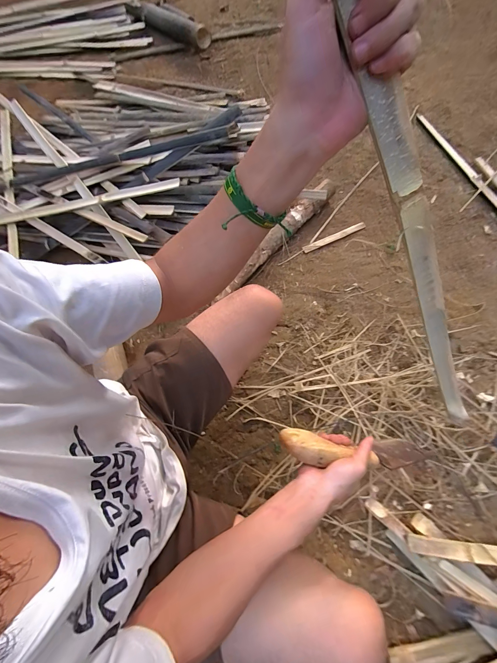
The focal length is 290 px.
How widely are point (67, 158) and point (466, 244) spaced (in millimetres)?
1413

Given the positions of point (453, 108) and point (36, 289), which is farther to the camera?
point (453, 108)

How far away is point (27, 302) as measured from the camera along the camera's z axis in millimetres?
220

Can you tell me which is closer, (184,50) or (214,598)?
(214,598)

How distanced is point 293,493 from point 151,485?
20.2 centimetres

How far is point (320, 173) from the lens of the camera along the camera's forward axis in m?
1.136

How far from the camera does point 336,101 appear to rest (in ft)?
0.690

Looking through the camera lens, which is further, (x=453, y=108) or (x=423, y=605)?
(x=453, y=108)

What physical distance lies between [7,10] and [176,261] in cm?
247.2

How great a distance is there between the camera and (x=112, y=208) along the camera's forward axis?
974 mm

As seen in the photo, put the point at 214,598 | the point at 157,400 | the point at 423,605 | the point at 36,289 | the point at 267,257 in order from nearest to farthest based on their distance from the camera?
the point at 36,289, the point at 214,598, the point at 157,400, the point at 423,605, the point at 267,257

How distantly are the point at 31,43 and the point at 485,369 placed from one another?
8.826 feet

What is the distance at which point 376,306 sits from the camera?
91.0 cm

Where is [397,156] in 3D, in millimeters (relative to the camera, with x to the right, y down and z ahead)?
(135, -158, 262)

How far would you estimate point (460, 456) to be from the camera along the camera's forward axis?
2.413 feet

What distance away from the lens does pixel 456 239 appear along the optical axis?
39.33 inches

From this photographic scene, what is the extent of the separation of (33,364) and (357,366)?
75.6 centimetres

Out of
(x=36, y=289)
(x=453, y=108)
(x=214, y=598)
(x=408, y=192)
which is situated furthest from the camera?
(x=453, y=108)

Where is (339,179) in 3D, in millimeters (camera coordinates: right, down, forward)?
(358, -603, 1148)

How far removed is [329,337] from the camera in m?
0.863

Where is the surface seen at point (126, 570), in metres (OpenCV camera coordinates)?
(-0.123, 0.241, 0.293)

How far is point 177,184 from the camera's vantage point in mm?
887

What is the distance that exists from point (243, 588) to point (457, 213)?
1255 millimetres
